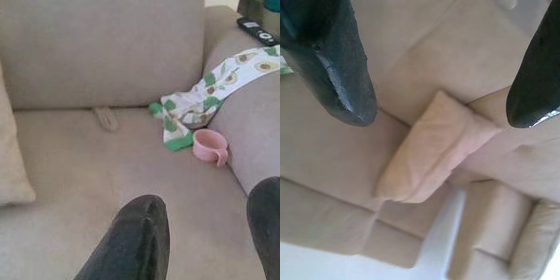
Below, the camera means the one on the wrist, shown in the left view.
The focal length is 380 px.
How much jaw opening does the pink cup at (209, 146) require? Answer: It measures about 3.0 inches.
What is the true 3D distance from the green-patterned cloth at (234, 79) to the remote at (256, 26)? Answer: Roughly 8.7 inches in a straight line.
farther from camera: the remote at (256, 26) or the pink cup at (209, 146)? Answer: The remote lies farther out.
